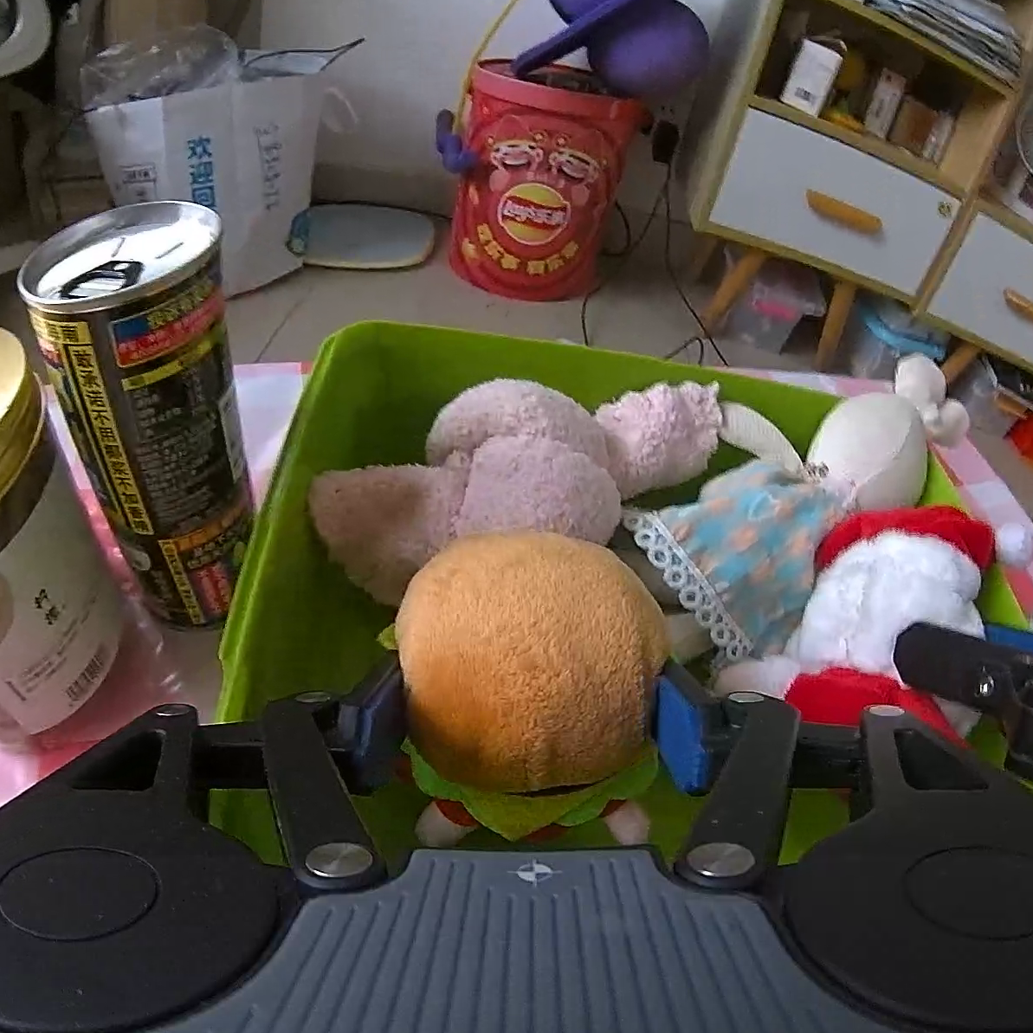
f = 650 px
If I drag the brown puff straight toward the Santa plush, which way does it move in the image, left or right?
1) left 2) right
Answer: 2
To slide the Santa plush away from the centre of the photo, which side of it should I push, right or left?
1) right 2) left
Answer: 2
